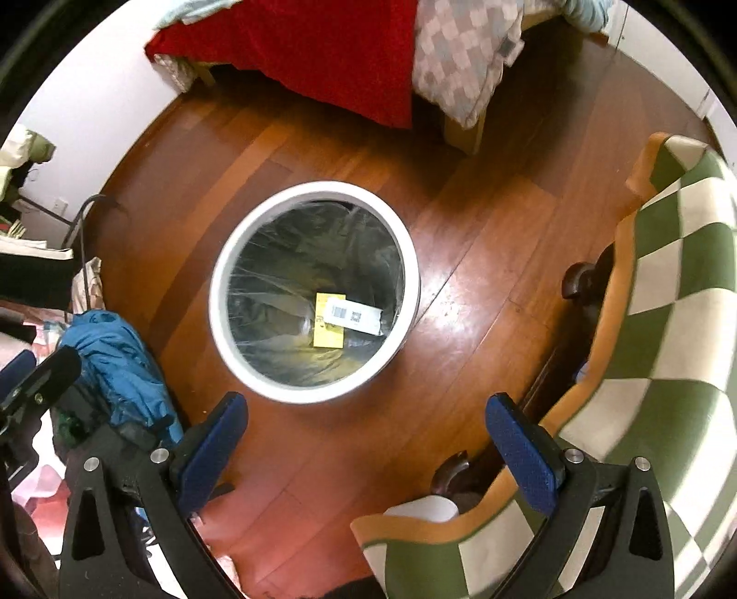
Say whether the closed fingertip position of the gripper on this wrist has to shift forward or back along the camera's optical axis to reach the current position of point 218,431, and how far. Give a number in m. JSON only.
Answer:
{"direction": "back", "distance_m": 0.046}

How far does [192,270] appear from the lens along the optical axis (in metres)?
0.674

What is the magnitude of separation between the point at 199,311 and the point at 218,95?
105.0 centimetres

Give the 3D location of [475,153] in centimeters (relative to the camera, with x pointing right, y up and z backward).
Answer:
(26.6, 39.5, -58.5)

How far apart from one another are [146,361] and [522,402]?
2.785 feet

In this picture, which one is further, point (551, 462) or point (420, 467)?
point (420, 467)

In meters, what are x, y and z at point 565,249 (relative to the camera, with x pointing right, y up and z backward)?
(0.437, 0.141, -0.506)

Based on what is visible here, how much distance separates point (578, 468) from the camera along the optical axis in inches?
2.21

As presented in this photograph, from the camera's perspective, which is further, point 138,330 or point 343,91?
point 138,330

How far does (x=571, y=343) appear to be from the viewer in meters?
0.471

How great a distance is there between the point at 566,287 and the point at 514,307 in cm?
13.0

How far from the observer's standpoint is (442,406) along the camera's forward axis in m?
0.500

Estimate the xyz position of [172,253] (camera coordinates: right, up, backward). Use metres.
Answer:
(-0.588, 0.183, -0.706)

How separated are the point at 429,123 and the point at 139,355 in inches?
37.48

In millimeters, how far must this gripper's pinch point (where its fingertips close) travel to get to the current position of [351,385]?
140

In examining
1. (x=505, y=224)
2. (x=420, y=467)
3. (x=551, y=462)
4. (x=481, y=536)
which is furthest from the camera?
(x=505, y=224)

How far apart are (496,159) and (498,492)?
0.687 m

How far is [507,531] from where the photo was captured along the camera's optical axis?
0.564ft

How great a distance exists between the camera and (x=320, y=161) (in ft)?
2.176

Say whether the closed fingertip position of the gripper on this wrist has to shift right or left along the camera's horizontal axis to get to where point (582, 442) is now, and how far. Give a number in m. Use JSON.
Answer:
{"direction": "right", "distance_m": 0.179}

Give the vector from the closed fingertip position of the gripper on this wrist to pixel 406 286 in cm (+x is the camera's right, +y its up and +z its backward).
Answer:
(3.7, 6.2, -13.9)

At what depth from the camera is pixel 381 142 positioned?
0.641 m

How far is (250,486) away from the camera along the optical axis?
20.70 inches

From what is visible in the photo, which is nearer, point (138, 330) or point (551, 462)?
point (551, 462)

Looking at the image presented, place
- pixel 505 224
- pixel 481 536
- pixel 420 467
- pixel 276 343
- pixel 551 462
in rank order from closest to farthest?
pixel 551 462
pixel 481 536
pixel 276 343
pixel 420 467
pixel 505 224

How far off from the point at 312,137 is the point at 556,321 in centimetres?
77.5

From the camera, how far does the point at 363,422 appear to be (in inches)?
20.39
